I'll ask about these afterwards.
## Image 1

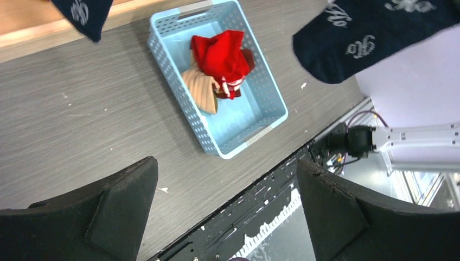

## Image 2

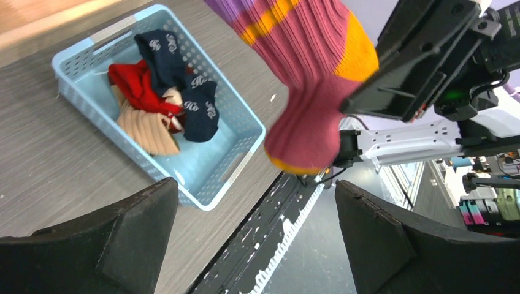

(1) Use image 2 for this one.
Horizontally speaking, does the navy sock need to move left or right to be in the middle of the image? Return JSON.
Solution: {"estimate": "right"}
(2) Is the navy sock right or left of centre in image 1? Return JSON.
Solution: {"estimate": "right"}
